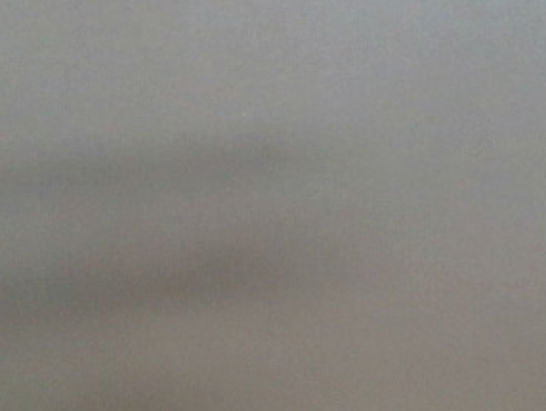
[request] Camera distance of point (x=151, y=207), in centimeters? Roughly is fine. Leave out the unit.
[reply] 66
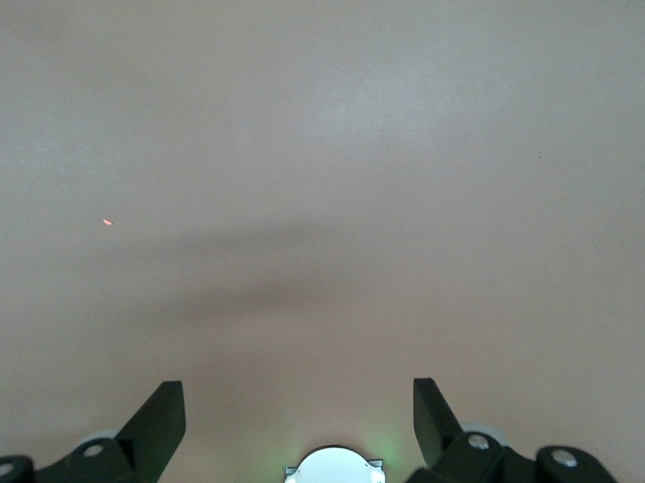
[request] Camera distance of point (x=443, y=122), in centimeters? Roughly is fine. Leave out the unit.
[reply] 59
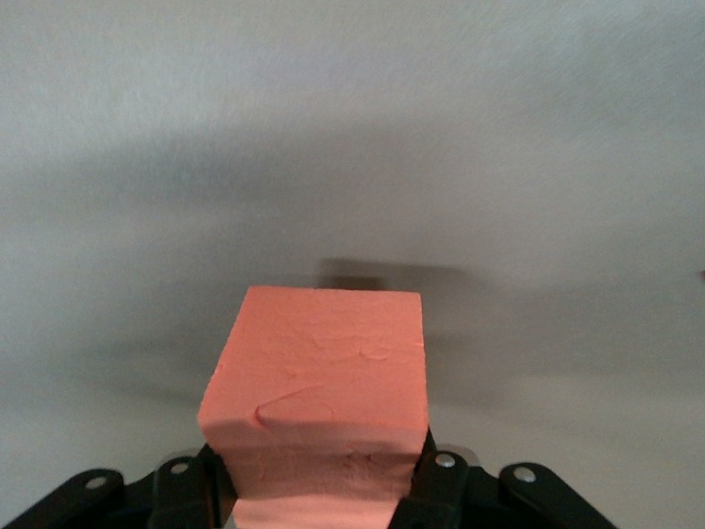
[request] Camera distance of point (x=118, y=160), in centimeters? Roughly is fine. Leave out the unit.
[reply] 19
